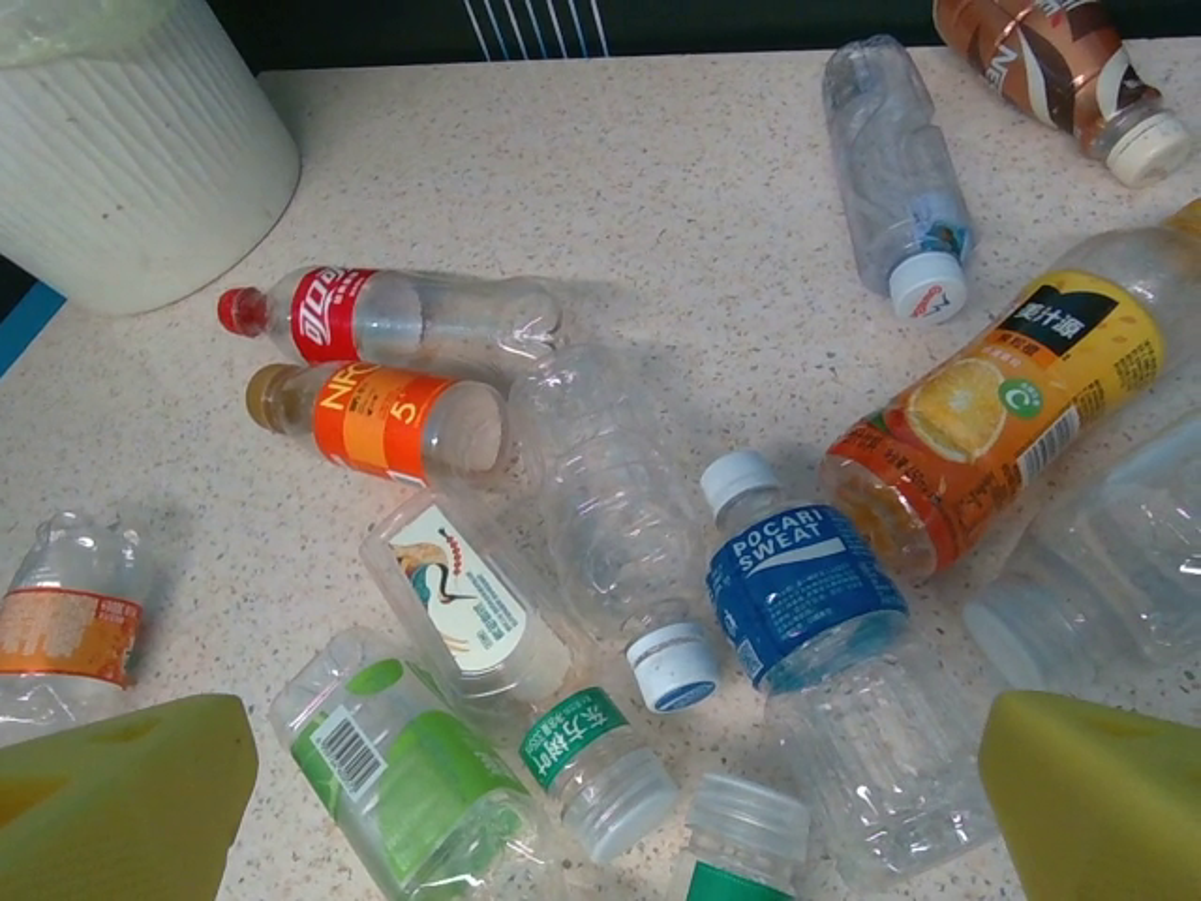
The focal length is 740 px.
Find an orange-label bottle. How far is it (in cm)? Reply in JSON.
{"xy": [972, 432], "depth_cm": 26.6}
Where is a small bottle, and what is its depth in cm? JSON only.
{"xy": [903, 198], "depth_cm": 34.6}
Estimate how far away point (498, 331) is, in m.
0.382
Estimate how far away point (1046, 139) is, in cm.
40.3
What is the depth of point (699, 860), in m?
0.235
